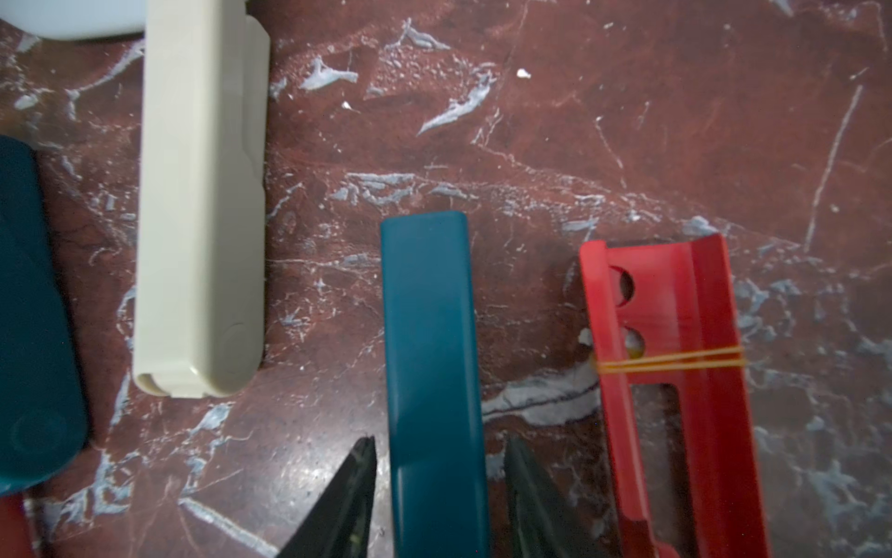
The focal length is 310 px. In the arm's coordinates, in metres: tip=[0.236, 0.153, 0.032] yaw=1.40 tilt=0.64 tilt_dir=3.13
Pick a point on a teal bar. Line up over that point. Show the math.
Teal bar: at (438, 469)
Spot straight below the gripper: (440, 454)
Error right in the image ≈ 0.001 m
Error up in the image ≈ -0.001 m
Image right, in the arm's axes = (cos(yaw), sin(yaw)) = (cos(1.40), sin(1.40)) = (0.170, 0.985)
Image up, in the arm's axes = (-sin(yaw), cos(yaw)) = (-0.985, 0.170)
Move = error right × image right + error up × image up = 0.001 × (0.170, 0.985) + (-0.001) × (-0.985, 0.170) = (0.001, 0.001) m
Goal = tip + move = (0.236, 0.153) + (0.001, 0.001) = (0.237, 0.154) m
Distance to move = √(0.001² + 0.001²) = 0.001 m
Lined up before the move (within 0.02 m)? 0.001 < 0.02, so yes
